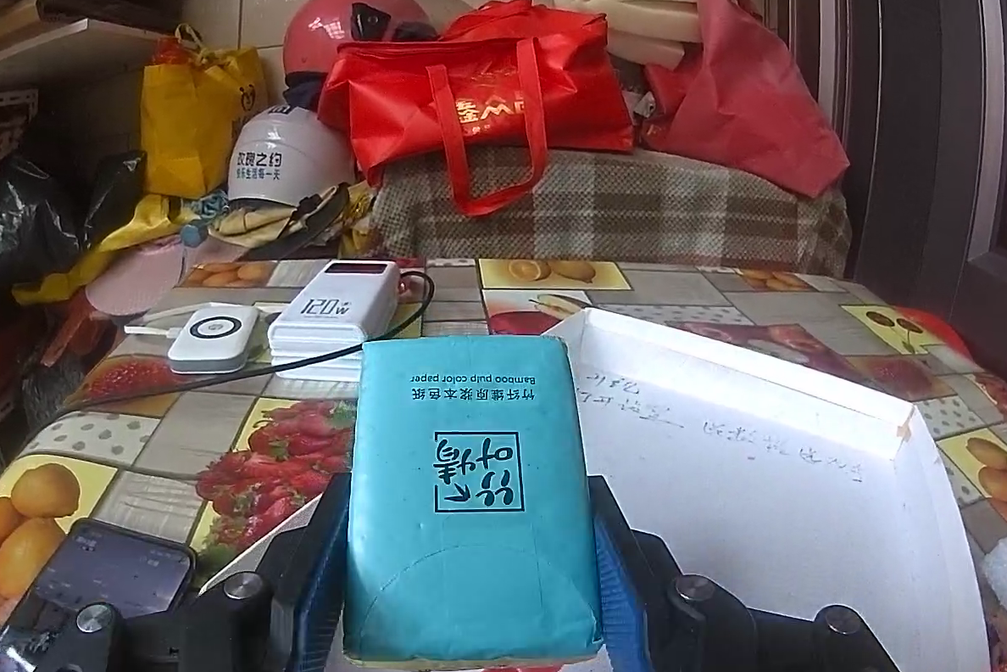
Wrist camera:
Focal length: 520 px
The teal tissue pack measures 46 mm across.
Of the phone and the teal tissue pack, the one nearer the lens is the teal tissue pack.
